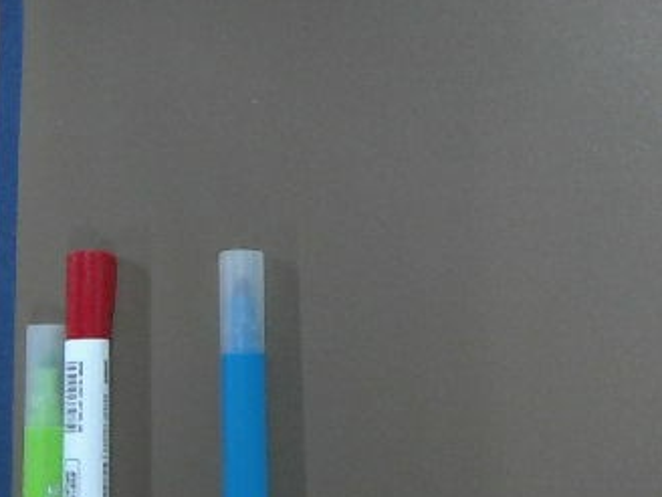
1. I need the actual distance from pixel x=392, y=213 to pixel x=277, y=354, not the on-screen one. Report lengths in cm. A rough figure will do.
~6 centimetres
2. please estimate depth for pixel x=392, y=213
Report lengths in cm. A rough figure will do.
~33 centimetres
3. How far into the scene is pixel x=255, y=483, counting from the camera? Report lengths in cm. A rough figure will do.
~31 centimetres
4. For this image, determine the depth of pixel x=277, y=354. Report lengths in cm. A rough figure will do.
~33 centimetres
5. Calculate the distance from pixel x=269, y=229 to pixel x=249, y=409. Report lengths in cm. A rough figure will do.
~6 centimetres
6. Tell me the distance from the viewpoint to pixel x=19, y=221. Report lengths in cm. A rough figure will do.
~36 centimetres
